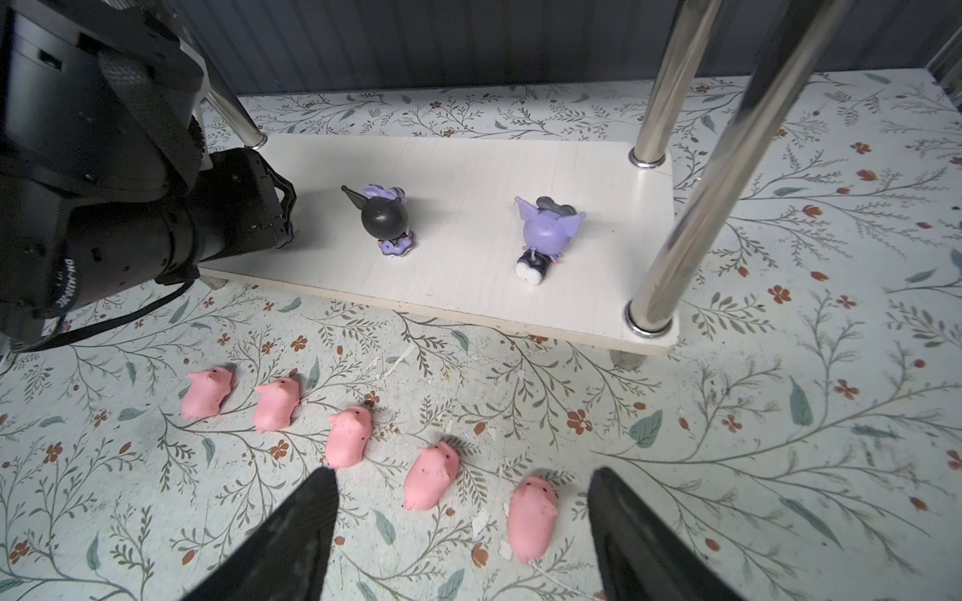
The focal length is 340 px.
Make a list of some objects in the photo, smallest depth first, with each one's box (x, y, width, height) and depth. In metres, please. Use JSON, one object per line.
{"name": "pink pig toy", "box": [507, 475, 51, 89], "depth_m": 0.224}
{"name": "purple figurine", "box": [515, 196, 71, 89], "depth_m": 0.244}
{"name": "pink pig toy", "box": [403, 441, 56, 70], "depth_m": 0.246}
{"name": "black and purple figurine", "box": [341, 185, 73, 71], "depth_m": 0.258}
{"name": "pink pig toy", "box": [325, 406, 47, 64], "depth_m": 0.271}
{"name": "pink pig toy", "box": [253, 377, 47, 56], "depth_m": 0.295}
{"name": "pink pig toy", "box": [181, 367, 51, 52], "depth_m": 0.311}

